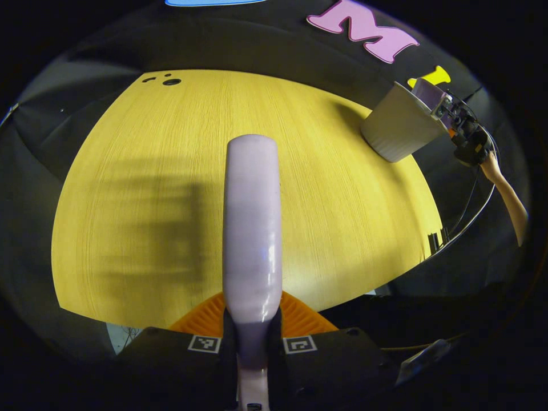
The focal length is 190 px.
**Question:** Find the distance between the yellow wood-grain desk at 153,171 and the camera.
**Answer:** Roughly 23.6 centimetres from the viewpoint.

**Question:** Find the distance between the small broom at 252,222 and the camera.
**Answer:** Roughly 11.1 centimetres from the viewpoint.

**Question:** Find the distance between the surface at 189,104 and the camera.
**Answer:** Roughly 31.3 centimetres from the viewpoint.

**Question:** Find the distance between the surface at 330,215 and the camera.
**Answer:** Roughly 31.9 centimetres from the viewpoint.

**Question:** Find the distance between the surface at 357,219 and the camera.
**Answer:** Roughly 34.1 centimetres from the viewpoint.

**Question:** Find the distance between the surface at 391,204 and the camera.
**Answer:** Roughly 41.2 centimetres from the viewpoint.

